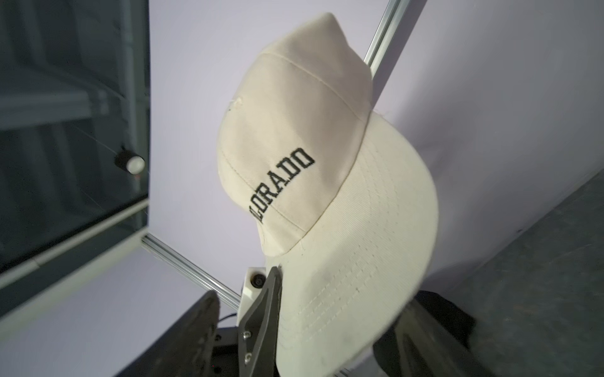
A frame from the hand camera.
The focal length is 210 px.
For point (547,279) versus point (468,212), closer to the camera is point (547,279).
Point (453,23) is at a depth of 34.2 centimeters.
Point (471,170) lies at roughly 40.3 centimeters from the camera.
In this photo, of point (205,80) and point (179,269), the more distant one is point (179,269).
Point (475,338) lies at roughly 37.5 centimeters from the camera.
